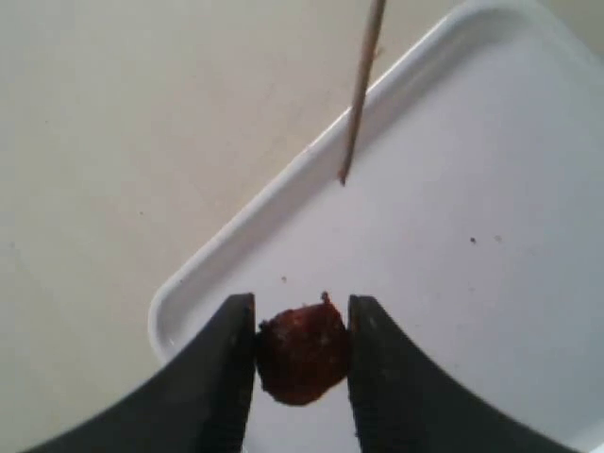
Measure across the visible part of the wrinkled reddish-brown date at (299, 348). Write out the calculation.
Real size ≈ 2.2 cm
Edges: (283, 312), (321, 395)
Apparent size = √((321 − 283)² + (395 − 312)²) = 91 px
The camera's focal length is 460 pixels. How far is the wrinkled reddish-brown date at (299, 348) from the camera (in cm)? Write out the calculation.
Depth = focal length × real size / apparent size = 460 × 2.2 / 91 = 11.1 cm
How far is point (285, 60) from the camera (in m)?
0.244
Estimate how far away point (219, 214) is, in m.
0.262
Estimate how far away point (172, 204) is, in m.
0.273
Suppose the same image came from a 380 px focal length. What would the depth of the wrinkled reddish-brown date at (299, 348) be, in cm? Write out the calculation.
Depth = focal length × real size / apparent size = 380 × 2.2 / 91 = 9.2 cm
